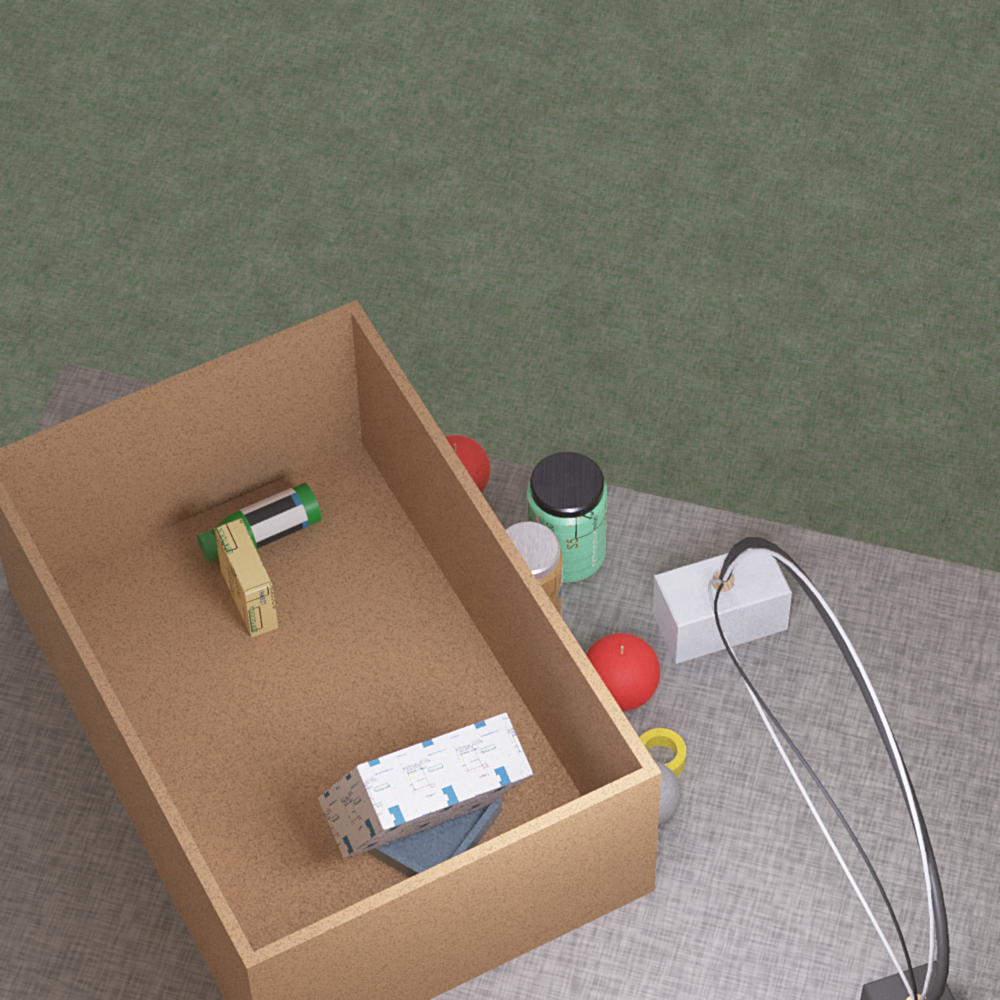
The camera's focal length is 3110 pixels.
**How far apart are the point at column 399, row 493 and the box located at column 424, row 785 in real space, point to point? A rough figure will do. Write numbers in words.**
Forty-three centimetres

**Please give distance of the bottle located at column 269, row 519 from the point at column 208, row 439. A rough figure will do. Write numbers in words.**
Ten centimetres

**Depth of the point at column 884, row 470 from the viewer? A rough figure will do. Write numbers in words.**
Four hundred one centimetres

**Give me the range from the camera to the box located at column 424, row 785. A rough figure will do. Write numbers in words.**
Two hundred eighty centimetres

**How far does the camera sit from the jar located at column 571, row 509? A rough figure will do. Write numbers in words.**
Two hundred ninety-nine centimetres

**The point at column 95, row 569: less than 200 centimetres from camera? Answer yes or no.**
No

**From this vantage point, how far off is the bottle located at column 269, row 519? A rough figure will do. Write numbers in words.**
Three hundred nine centimetres

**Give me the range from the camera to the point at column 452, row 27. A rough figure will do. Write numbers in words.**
Four hundred forty-six centimetres

